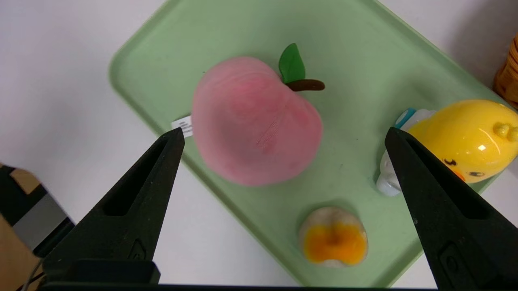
distance from camera to the tray seen at (385, 73) (centimeters)?
28.3 cm.
Could you work out the distance between the pink plush peach seen at (257, 123) and the green leaf seen at (292, 69) (centimeters)?
They're about 7.5 cm apart.
How much is the width of the pink plush peach seen at (257, 123) (centimeters)?
11.7 cm or so.
what depth is the green leaf seen at (292, 69) at
(Unit: centimeters)
It's 24.2 cm away.
